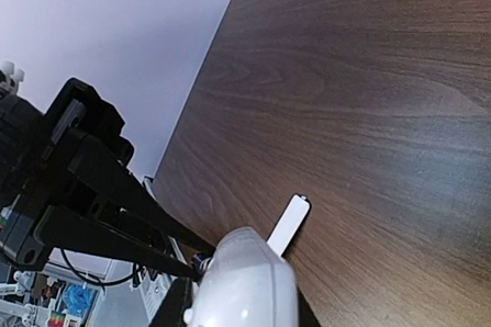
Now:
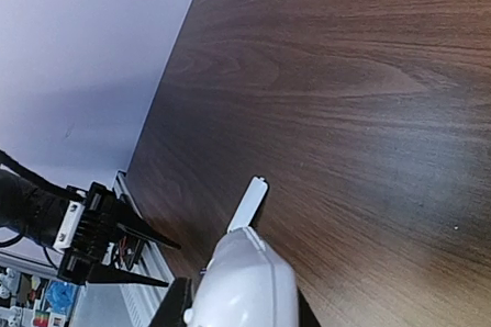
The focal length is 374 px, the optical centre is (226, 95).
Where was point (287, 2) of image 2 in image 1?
[333, 12]
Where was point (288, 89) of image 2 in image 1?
[334, 104]
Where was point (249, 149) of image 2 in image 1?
[290, 165]
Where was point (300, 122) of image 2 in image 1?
[347, 140]
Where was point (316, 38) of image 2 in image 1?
[366, 52]
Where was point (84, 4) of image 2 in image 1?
[116, 5]
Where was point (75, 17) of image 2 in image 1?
[107, 17]
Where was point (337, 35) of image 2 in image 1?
[390, 50]
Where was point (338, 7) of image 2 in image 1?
[390, 20]
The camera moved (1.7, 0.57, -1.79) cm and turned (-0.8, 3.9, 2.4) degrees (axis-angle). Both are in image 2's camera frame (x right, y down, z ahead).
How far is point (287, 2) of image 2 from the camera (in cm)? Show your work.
Same point in image 1: (333, 12)
Lens distortion: too large to triangulate
Depth ≈ 41.7 cm
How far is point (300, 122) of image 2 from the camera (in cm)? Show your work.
Same point in image 1: (347, 140)
Lens distortion: too large to triangulate
Depth ≈ 32.0 cm
